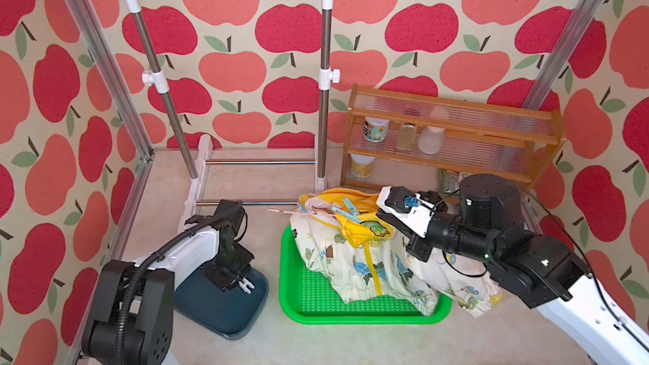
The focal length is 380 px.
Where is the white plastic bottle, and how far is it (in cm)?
(431, 138), 100.8 cm
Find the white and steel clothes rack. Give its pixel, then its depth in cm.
(153, 77), 82.0 cm
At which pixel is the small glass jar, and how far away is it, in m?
(407, 130), 0.970 m
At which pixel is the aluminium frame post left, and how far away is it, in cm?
(116, 78), 103.8 cm
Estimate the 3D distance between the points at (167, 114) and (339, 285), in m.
0.58
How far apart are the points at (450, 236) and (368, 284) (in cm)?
38.3
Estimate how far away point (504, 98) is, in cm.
112.2
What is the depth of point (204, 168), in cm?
114.7
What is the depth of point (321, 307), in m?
0.90
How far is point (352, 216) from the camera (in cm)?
69.5
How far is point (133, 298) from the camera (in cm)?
51.3
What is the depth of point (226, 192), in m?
1.14
